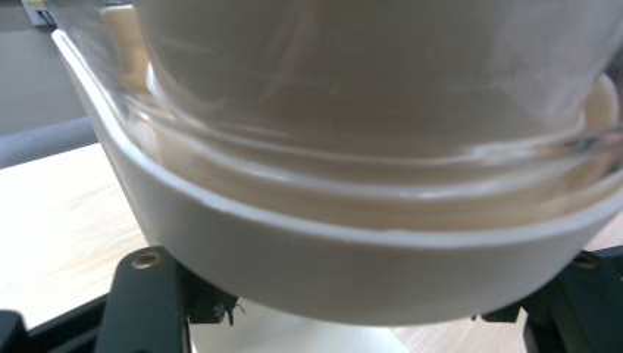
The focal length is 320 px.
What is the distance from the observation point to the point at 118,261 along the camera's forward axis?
255mm

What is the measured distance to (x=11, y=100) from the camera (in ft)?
3.592

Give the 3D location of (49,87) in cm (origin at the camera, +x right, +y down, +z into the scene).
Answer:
(-92.2, -31.4, 111.1)

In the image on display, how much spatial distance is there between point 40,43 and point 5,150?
1.225 feet

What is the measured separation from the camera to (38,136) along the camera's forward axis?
1.112 meters

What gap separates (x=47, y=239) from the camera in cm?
27.3

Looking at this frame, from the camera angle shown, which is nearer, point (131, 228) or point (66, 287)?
point (66, 287)

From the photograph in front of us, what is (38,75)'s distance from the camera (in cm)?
108.7

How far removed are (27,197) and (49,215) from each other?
0.151 feet

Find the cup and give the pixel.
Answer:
(353,271)

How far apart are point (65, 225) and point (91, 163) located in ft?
0.329

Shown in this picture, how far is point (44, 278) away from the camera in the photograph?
24.3 cm

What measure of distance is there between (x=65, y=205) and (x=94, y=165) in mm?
67

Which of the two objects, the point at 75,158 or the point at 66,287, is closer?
the point at 66,287

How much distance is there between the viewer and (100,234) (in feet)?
0.907

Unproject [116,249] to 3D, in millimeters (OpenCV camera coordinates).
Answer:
(-162, 60, 264)

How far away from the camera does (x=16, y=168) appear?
1.165 ft

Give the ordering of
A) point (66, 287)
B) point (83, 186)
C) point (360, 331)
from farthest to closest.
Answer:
point (83, 186), point (66, 287), point (360, 331)
